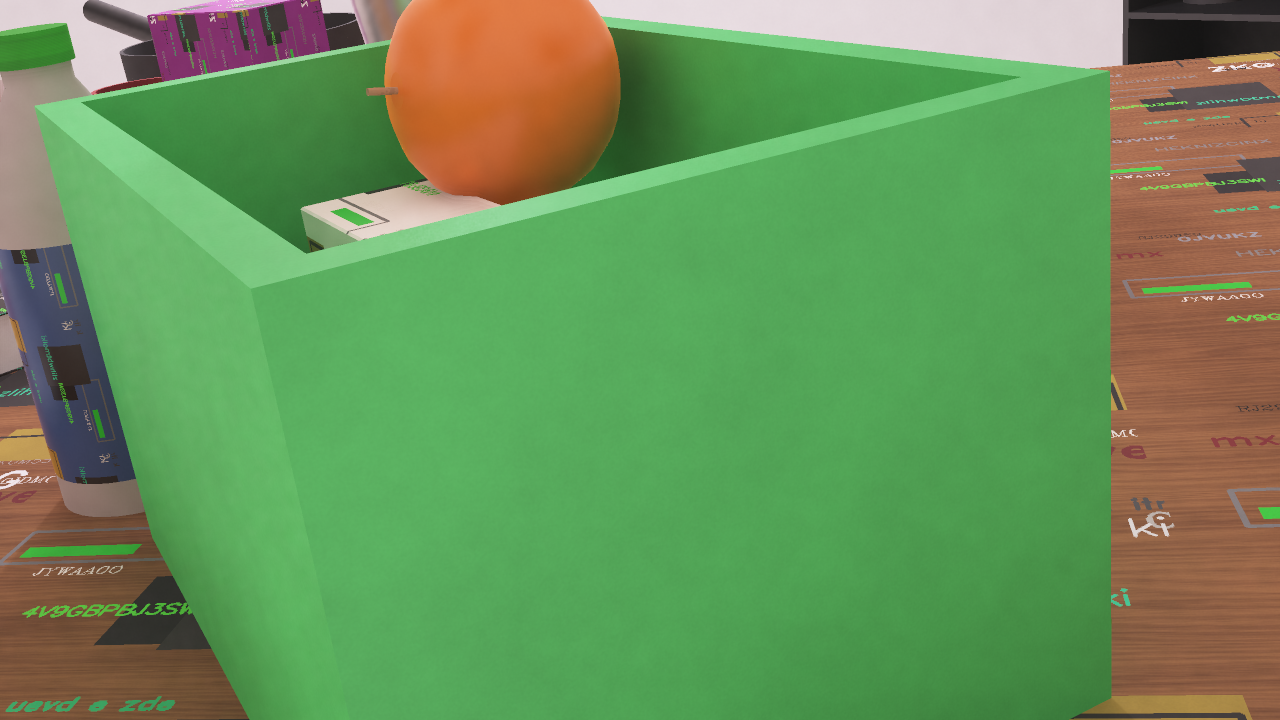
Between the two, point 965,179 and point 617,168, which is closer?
point 965,179

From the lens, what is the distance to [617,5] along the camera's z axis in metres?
3.83

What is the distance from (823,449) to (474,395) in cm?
8.5

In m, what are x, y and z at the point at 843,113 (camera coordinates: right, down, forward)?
(0.057, -0.069, 0.392)

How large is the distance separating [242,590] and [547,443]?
4.82 inches

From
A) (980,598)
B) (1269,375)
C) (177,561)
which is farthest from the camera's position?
(1269,375)

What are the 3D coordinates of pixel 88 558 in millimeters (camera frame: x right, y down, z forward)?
(-211, 76, 538)

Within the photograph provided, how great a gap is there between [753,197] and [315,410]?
0.317 feet

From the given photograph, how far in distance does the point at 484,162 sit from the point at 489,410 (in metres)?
0.20

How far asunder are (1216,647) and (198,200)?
298 millimetres

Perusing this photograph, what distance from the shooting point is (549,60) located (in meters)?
0.44

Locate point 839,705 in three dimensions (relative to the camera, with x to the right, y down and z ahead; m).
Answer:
(0.047, 0.081, 0.331)

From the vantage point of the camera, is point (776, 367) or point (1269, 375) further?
point (1269, 375)

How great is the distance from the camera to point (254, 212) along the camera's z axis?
1.711 ft

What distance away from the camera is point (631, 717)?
0.989ft

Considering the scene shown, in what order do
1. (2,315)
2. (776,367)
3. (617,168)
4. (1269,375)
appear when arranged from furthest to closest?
(2,315) → (1269,375) → (617,168) → (776,367)

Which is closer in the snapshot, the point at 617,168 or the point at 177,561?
the point at 177,561

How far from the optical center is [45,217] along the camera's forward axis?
1.728 feet

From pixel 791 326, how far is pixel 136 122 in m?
0.30

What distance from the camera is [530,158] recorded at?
45.3 cm

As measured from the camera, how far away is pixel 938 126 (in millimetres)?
301

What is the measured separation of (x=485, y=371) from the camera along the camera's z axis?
263mm

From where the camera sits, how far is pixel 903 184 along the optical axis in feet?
0.98
